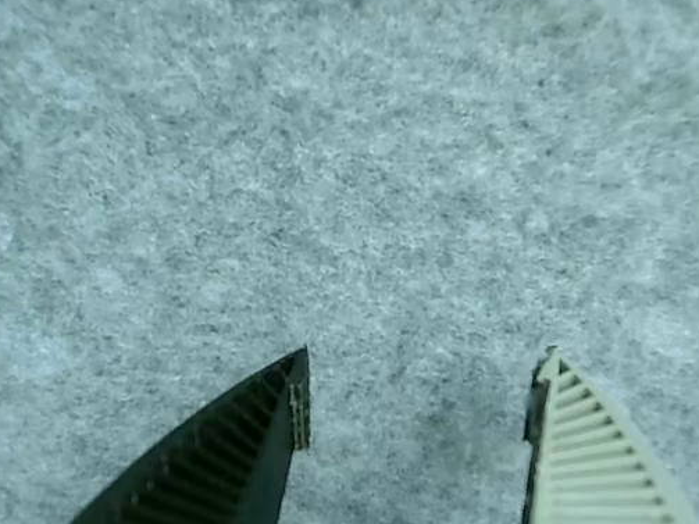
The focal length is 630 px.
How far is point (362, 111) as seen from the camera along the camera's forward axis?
0.122 metres

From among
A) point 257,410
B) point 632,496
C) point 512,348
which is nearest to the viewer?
point 632,496

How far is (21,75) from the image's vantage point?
0.391 ft

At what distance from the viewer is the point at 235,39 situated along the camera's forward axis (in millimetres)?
117

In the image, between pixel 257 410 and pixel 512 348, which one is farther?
pixel 512 348

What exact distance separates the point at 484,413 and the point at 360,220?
5.4 centimetres

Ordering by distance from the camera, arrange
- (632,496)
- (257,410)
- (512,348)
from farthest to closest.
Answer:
(512,348) > (257,410) > (632,496)

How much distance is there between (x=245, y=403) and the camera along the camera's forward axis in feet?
0.367

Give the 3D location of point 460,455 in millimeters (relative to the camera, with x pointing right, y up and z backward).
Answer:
(26, -46, -147)

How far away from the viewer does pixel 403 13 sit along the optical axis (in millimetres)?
116

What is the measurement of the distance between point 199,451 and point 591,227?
0.289 feet

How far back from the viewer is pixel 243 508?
0.087 metres

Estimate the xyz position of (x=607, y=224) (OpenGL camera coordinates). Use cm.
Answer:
(5.3, 0.8, -13.0)

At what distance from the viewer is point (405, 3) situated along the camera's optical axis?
0.380 ft

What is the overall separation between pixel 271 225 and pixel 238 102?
0.025 meters

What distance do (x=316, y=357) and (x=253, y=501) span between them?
5.1cm

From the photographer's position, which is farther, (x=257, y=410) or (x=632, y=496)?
(x=257, y=410)

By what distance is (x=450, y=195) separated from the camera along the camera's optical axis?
0.127 m

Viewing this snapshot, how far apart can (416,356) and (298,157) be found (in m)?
0.051

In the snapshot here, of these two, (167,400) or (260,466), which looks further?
(167,400)

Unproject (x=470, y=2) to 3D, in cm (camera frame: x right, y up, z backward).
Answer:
(2.2, 4.7, -11.6)

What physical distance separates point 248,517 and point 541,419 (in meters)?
0.053

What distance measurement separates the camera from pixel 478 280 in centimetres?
13.3
